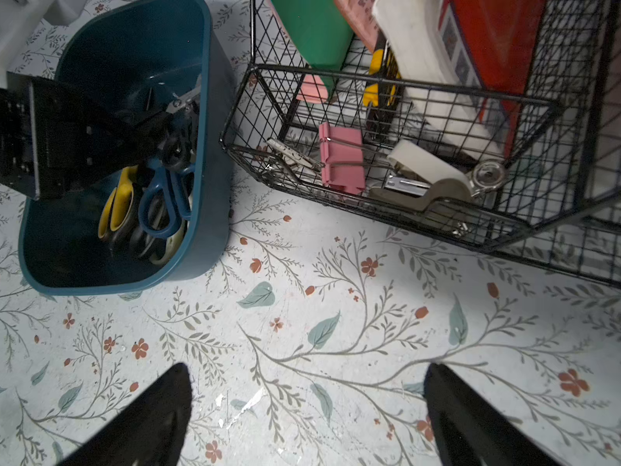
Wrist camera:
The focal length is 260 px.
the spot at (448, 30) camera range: 120 millimeters
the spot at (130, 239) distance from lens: 242 millimeters
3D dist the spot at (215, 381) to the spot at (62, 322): 182 millimeters
